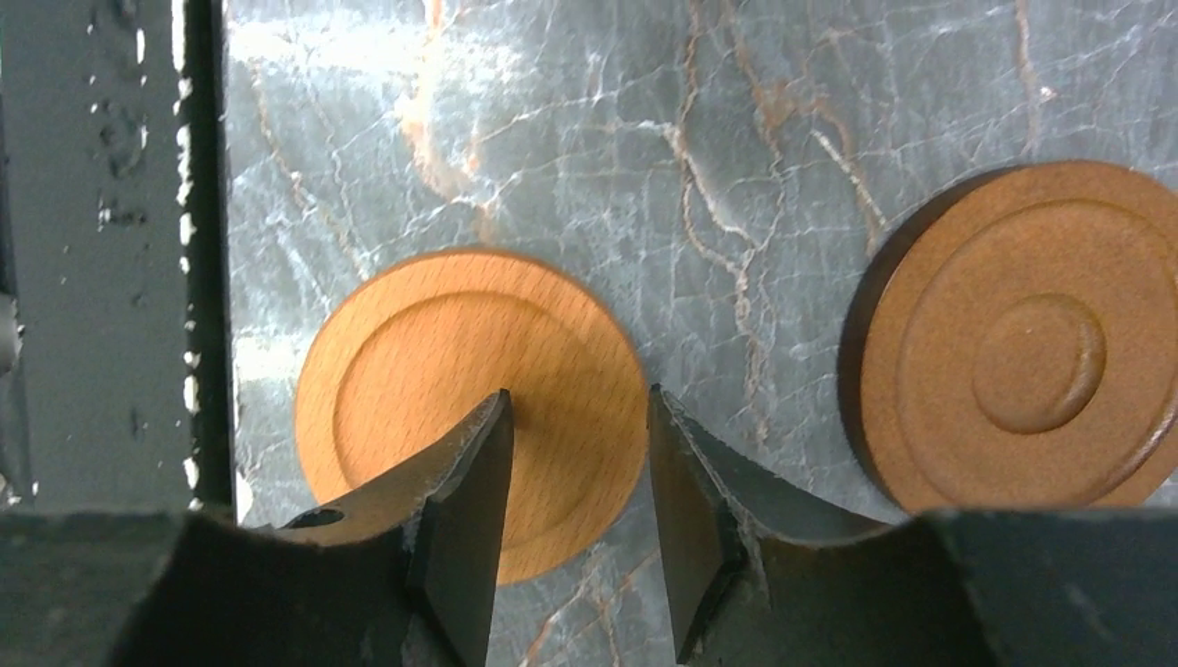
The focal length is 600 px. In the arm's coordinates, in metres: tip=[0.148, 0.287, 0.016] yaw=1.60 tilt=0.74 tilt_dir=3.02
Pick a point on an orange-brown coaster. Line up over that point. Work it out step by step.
Orange-brown coaster: at (468, 323)
Going straight down, the gripper lands at: (576, 397)
Offset right in the image ≈ -0.027 m
Offset up in the image ≈ 0.020 m
Image right, in the arm's axes = (cos(yaw), sin(yaw)) = (cos(1.60), sin(1.60)) = (-0.029, 1.000)
Image up, in the arm's axes = (-sin(yaw), cos(yaw)) = (-1.000, -0.029)
Move = offset right × image right + offset up × image up = -0.027 × (-0.029, 1.000) + 0.020 × (-1.000, -0.029) = (-0.019, -0.028) m
Target = tip + move = (0.148, 0.287) + (-0.019, -0.028) = (0.129, 0.259) m
Length of the move = √((-0.019)² + (-0.028)²) = 0.034 m
Lined up before the move (within 0.02 m)? 0.034 ≥ 0.02, so no
